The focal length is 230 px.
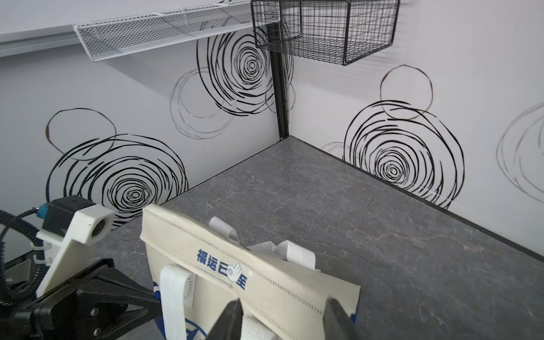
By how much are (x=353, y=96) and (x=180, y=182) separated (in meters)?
0.572

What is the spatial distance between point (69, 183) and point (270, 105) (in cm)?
60.4

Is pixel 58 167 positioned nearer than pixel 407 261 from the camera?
No

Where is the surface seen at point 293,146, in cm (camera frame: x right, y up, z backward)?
(7.6, 7.3, -79.2)

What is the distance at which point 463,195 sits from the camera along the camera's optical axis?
0.484 metres

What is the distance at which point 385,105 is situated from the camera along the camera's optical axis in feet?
1.834

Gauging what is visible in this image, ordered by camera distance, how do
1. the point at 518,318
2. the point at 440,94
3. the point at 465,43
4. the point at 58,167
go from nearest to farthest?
the point at 518,318 → the point at 465,43 → the point at 440,94 → the point at 58,167

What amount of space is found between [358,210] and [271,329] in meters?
0.431

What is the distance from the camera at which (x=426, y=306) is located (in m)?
0.348

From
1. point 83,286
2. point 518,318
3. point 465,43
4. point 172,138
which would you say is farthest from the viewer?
point 172,138

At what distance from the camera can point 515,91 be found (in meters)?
0.366

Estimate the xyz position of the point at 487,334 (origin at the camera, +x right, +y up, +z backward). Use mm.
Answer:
(319, -228, -308)

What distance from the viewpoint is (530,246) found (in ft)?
1.351

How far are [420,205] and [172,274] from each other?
1.776ft

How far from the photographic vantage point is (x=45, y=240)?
229 millimetres

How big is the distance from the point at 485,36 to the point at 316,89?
412 millimetres

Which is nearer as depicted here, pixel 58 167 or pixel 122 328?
pixel 122 328

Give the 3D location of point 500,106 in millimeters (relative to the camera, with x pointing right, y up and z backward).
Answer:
(408, 105, -387)

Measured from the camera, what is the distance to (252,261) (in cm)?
16.4

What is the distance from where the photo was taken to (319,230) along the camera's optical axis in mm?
495

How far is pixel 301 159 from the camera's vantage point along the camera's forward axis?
2.381 feet

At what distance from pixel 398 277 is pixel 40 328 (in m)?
0.474
